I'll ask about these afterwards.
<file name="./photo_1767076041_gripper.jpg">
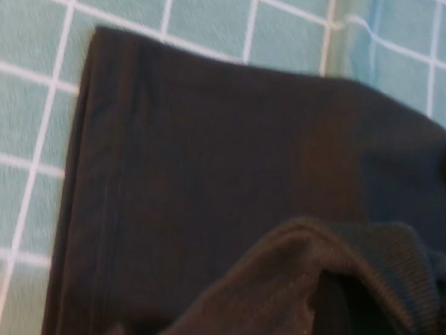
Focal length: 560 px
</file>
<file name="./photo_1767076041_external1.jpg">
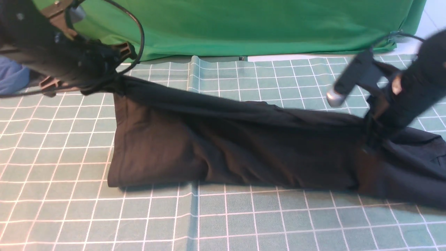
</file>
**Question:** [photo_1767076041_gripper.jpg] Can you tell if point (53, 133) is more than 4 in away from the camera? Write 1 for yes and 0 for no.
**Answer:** 1

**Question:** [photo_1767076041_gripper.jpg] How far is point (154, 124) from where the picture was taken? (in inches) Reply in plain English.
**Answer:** Point (154, 124) sits about 11 in away.

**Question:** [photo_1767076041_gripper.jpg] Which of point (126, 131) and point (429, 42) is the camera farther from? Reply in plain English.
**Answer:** The farther one is point (429, 42).

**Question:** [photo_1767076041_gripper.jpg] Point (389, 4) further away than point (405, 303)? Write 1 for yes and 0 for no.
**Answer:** 1

